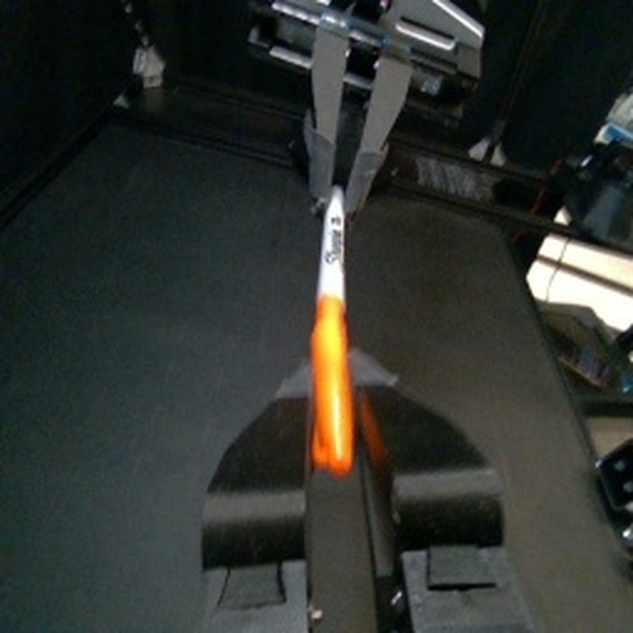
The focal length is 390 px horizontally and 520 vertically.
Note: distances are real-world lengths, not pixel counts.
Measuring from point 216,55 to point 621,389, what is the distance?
1.05m

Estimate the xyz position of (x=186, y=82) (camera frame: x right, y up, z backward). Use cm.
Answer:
(-29.8, 41.0, -88.4)

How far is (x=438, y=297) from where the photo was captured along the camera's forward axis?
0.59 meters

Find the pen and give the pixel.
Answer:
[330,273]

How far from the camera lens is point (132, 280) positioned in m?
0.50

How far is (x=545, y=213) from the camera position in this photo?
939 mm

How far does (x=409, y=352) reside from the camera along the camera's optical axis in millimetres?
513

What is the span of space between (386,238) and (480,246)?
0.18 meters

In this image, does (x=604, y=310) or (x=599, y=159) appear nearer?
(x=599, y=159)

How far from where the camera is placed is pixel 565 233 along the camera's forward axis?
0.78 meters

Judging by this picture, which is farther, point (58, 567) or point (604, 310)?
point (604, 310)

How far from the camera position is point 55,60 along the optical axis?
60.8 cm

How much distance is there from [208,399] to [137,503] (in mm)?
105

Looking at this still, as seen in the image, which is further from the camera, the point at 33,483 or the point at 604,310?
the point at 604,310

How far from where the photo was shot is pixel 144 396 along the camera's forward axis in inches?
16.12

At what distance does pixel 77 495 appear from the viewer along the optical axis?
0.34 meters

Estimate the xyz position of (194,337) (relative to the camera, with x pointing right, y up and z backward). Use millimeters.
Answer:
(-147, -15, -465)

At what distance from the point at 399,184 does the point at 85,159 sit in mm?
557
